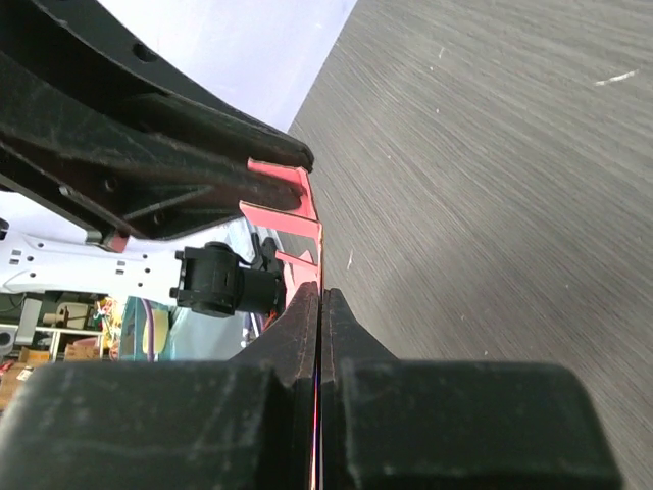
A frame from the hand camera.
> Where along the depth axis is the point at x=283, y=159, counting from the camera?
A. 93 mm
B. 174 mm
B.
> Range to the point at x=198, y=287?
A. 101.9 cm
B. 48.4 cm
B.
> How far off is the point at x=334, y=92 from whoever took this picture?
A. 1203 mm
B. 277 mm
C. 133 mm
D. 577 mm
D.
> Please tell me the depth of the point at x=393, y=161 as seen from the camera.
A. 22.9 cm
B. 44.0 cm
B.
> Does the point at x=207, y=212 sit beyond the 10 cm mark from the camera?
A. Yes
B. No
A.
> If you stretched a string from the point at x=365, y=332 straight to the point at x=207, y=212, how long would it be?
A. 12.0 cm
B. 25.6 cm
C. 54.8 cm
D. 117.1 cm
A.
